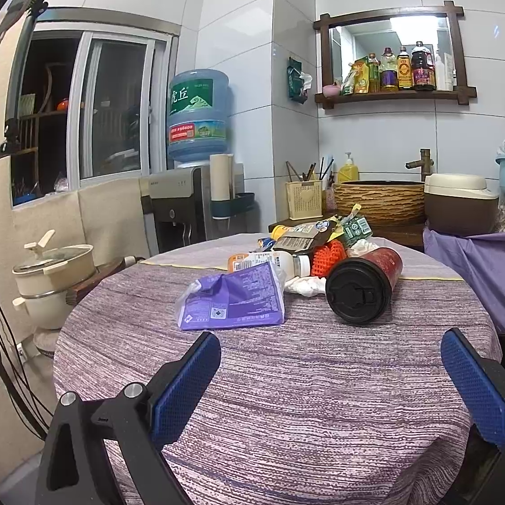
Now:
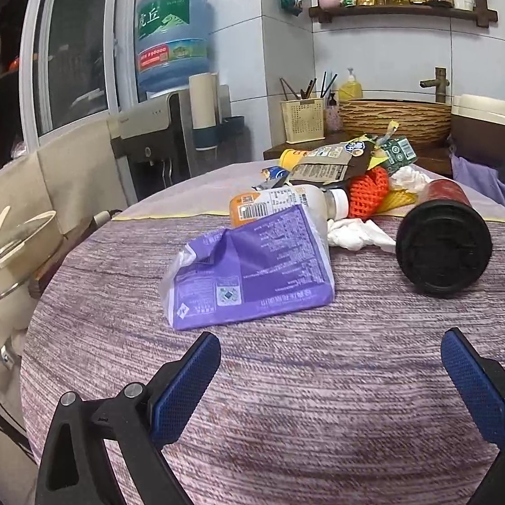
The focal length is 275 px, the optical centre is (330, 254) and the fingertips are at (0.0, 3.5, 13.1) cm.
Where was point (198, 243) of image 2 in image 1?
[204, 280]
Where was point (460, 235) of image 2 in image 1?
[361, 280]
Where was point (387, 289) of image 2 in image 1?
[321, 319]
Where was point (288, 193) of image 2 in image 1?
[267, 255]
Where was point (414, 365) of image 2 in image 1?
[320, 359]
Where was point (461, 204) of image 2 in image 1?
[365, 260]
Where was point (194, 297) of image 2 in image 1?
[196, 312]
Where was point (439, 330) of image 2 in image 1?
[346, 343]
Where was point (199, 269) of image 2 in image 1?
[202, 296]
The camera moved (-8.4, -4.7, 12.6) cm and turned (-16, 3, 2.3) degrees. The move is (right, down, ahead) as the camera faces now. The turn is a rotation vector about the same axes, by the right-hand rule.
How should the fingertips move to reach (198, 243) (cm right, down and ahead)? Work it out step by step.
In image 1: (204, 280)
Lens distortion: too large to triangulate
Depth by eye ~ 23.8 cm
Right of the camera ~ -12.5 cm
Down from the camera ~ -1.0 cm
From the fingertips = (right, down, depth) - fingertips = (-12.5, -1.0, 23.8) - (0.0, 3.5, 13.1) = (-12.5, -4.5, 10.7) cm
Between the fingers? no
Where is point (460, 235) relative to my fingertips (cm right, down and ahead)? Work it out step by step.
In image 1: (361, 280)
Lens distortion: too large to triangulate
Depth by eye ~ 20.2 cm
Right of the camera ~ 10.3 cm
Down from the camera ~ -1.5 cm
From the fingertips = (right, down, depth) - fingertips = (10.3, -1.5, 20.2) - (0.0, 3.5, 13.1) = (10.3, -5.0, 7.1) cm
Between the fingers? no
